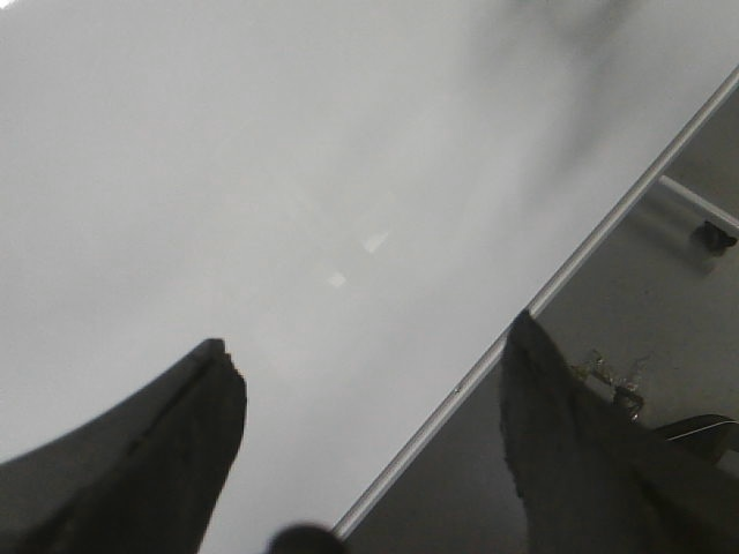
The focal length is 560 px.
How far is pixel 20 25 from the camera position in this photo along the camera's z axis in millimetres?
233

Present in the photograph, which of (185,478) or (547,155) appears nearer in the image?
(185,478)

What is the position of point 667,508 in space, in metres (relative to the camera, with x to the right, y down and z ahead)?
(0.035, 0.030, 0.066)

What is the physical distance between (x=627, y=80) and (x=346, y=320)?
0.289 m

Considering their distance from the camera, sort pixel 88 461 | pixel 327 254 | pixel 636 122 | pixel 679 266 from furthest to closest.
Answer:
1. pixel 679 266
2. pixel 636 122
3. pixel 327 254
4. pixel 88 461

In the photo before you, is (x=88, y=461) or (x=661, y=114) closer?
(x=88, y=461)

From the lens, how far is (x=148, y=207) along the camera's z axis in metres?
0.281

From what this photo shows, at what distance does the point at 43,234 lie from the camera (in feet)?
0.854

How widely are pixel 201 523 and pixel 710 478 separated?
8.0cm

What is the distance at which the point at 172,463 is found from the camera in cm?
8.7

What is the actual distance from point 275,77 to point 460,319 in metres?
0.228

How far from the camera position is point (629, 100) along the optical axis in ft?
1.491

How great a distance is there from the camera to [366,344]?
386 mm

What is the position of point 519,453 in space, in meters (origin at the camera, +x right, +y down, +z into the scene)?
(0.028, 0.038, 0.107)

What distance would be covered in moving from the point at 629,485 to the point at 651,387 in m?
1.171

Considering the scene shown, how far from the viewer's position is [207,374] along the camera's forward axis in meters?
0.100

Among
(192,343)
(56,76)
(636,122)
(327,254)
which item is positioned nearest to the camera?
(56,76)

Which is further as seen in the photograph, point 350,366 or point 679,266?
point 679,266

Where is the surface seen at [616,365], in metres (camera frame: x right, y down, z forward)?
(0.485, 0.225, 1.127)

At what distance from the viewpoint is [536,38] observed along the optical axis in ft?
1.251

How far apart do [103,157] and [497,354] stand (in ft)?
1.073

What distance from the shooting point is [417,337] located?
410 millimetres

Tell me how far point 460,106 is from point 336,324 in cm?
16.2
